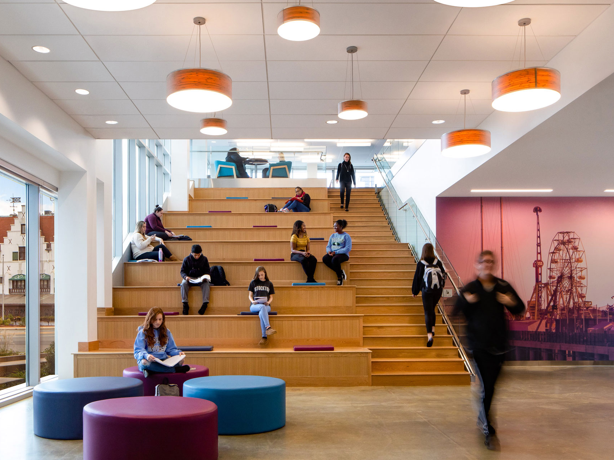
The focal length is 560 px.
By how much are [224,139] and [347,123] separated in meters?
2.20

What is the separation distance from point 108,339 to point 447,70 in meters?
6.61

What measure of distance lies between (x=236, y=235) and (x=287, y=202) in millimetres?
2279

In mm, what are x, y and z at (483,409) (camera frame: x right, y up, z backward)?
(1579, -1615, -5097)

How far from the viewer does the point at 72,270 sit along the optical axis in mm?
8512

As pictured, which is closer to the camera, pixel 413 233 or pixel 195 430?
pixel 195 430

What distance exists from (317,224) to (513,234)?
4456 millimetres

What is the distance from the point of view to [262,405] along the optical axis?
549cm

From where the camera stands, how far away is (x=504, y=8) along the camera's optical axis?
5225mm

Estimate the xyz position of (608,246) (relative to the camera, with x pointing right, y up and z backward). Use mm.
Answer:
(6354, -344, -12034)

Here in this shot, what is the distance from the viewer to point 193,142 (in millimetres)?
17144

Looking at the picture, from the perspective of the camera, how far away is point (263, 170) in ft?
58.8

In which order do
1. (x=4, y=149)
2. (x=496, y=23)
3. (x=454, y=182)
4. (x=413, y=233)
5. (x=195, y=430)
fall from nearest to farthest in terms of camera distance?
(x=195, y=430) → (x=496, y=23) → (x=4, y=149) → (x=454, y=182) → (x=413, y=233)

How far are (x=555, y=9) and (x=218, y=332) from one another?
6.57 metres

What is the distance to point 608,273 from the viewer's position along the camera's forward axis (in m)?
12.0

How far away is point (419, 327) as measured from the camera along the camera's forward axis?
9840 mm

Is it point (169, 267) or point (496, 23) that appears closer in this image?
point (496, 23)

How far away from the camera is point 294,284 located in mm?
10177

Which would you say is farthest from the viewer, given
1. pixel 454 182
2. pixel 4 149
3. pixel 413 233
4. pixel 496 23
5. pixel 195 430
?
pixel 413 233

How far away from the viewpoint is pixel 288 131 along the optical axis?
366 inches

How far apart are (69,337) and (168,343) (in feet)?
10.4

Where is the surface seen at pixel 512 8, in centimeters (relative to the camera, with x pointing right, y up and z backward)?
(189, 203, -522)
